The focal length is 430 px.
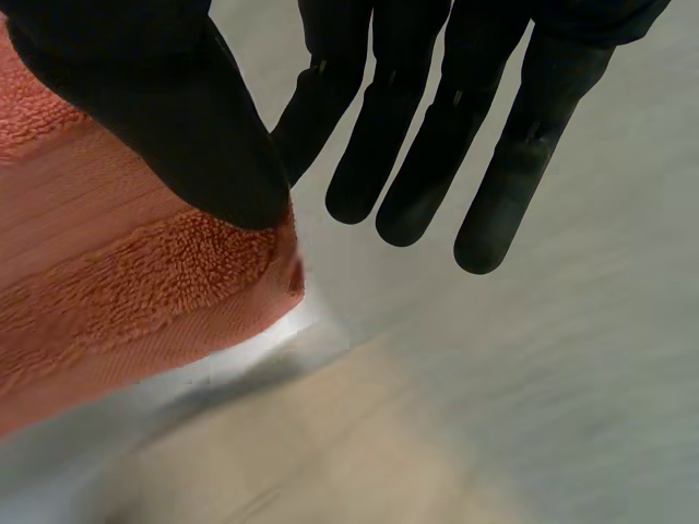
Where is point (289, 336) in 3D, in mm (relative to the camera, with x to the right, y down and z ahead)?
(-65, 92, 507)

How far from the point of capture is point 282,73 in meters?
0.57

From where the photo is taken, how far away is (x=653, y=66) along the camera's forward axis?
1.464ft

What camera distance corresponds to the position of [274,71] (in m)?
0.57

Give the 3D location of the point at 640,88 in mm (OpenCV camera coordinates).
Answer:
(314, -180, 453)

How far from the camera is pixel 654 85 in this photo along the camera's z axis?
1.472ft

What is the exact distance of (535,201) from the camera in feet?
1.66

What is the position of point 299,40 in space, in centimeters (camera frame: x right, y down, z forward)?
(-5.9, -28.3, 55.6)

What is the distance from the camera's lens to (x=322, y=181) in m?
0.56

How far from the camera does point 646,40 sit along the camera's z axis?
1.459 ft

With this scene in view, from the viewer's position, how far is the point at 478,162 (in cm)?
51.7

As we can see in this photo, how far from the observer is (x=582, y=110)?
0.47m

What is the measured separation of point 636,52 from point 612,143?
9.3cm
